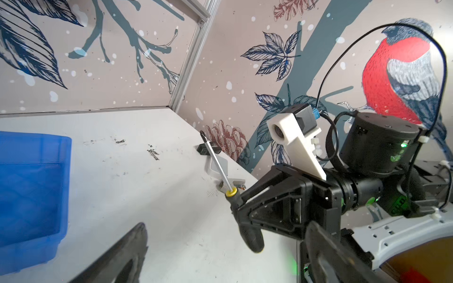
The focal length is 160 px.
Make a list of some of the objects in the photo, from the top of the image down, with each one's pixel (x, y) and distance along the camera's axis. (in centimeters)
1. black plastic part: [303, 113], 17.8 cm
2. black plastic part: [202, 149], 59.1 cm

